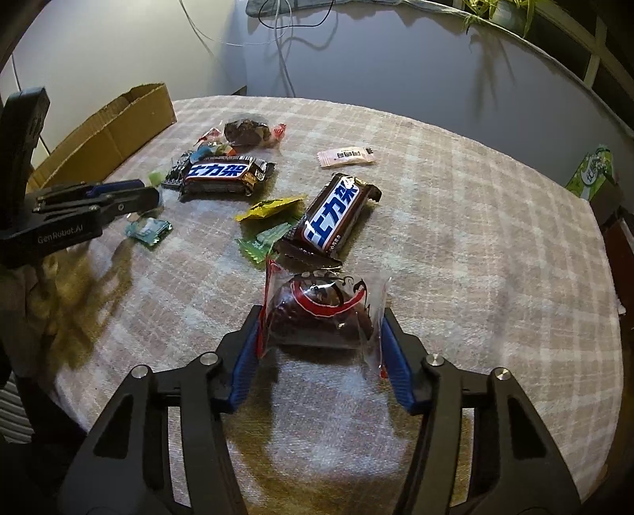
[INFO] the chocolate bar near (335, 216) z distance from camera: 14.3 centimetres
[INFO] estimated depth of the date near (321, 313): 10.1 centimetres
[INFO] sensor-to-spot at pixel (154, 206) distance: 16.6 centimetres
